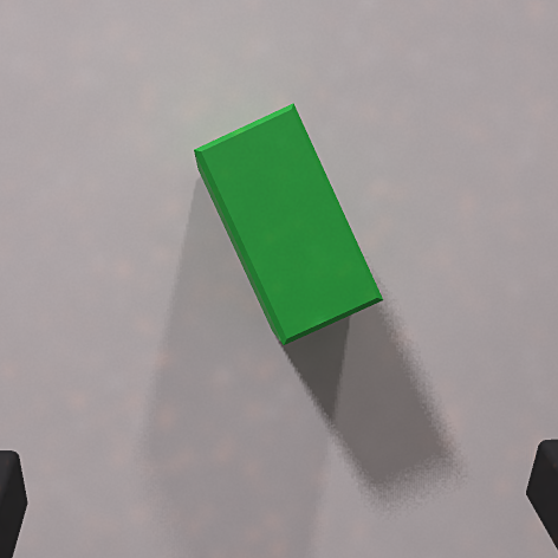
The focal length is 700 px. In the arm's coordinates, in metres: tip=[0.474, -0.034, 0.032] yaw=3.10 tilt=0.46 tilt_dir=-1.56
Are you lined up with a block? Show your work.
Block: pixel (286, 225)
Spot straight below the gripper: (248, 370)
Gap right in the picture ~ 0.007 m
Gap up in the picture ~ 0.038 m
Picture right, in the arm's axes = (cos(yaw), sin(yaw)) = (cos(3.10), sin(3.10)) = (-0.999, 0.042)
Picture up, in the arm's axes = (-sin(yaw), cos(yaw)) = (-0.042, -0.999)
Move = gap right * picture right + gap up * picture up = 0.007 * (-0.999, 0.042) + 0.038 * (-0.042, -0.999) = (-0.009, -0.038) m
Target = tip + move = (0.474, -0.034) + (-0.009, -0.038) = (0.465, -0.072) m
Distance to move = sqrt((-0.009)**2 + (-0.038)**2) = 0.039 m
Lined up (within 0.02 m)? 0.039 >= 0.02, so no
